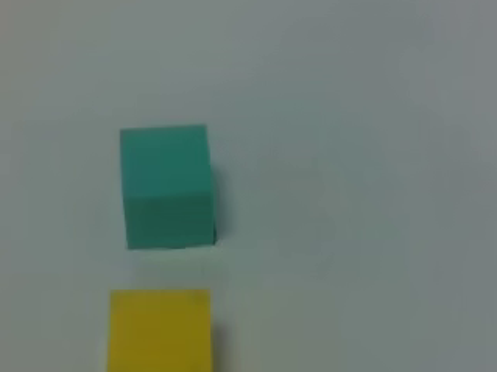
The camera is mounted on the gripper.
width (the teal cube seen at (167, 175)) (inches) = 1.6
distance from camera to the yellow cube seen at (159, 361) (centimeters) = 36.1
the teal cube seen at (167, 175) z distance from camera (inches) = 16.4
